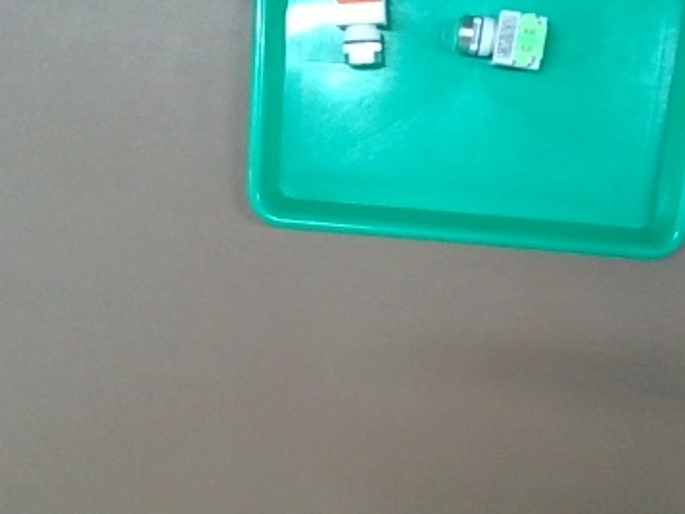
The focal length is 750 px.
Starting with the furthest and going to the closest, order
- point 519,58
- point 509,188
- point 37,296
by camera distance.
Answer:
1. point 37,296
2. point 509,188
3. point 519,58

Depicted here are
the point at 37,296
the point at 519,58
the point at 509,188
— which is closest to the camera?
the point at 519,58

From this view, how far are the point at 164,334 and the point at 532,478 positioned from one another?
338 millimetres

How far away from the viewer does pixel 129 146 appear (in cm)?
60.7

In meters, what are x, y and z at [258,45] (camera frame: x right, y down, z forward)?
(-0.062, -0.157, 0.564)

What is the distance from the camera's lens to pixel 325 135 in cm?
59.0

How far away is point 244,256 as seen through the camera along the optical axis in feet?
2.016

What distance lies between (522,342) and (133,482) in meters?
0.365

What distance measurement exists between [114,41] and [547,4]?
332 millimetres

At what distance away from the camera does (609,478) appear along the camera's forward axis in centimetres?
61.8

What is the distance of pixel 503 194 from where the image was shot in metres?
0.583

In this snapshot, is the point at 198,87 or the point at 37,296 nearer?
the point at 198,87

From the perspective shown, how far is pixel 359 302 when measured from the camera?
612mm

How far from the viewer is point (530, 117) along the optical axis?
22.42 inches

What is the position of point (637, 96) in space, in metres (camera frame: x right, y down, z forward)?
(0.224, -0.121, 0.557)

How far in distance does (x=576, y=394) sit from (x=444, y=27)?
313mm

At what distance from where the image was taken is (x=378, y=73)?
0.576m

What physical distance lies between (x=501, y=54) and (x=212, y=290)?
29.5 cm

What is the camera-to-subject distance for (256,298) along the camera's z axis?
0.620 meters

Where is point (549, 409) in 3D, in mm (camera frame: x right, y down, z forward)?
(174, 128, 612)

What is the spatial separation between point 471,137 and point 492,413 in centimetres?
23.0

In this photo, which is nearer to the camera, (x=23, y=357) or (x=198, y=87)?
(x=198, y=87)
